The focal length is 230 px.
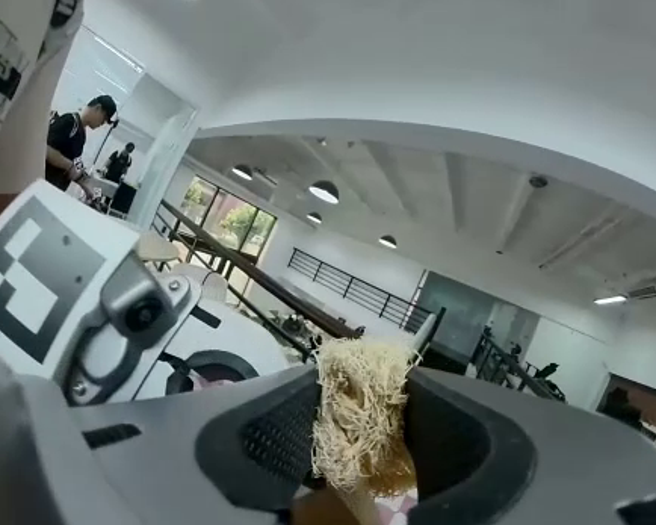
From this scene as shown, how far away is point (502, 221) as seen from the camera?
12.812 feet

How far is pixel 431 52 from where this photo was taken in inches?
43.96

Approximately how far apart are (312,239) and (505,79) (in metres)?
7.767

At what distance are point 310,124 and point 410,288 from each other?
5.647 metres

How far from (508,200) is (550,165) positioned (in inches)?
129.71

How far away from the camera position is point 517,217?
10.948ft

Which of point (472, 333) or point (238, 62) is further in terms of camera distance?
point (472, 333)

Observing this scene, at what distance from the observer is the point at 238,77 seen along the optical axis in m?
2.608

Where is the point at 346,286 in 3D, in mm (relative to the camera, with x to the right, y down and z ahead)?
(603, 792, 7468)

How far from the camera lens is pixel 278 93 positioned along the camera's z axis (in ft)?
6.353

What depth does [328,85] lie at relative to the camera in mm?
1559

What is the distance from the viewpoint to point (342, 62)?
1.558 metres

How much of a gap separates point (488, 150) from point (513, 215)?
11.714 feet

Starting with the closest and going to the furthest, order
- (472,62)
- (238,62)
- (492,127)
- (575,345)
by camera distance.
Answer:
(492,127) < (472,62) < (238,62) < (575,345)

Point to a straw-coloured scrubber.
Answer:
(363, 388)

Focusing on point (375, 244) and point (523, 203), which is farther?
point (375, 244)

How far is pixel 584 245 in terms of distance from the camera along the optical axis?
8.331 ft

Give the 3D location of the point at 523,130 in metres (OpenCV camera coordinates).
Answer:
(0.893, -0.633, 0.745)
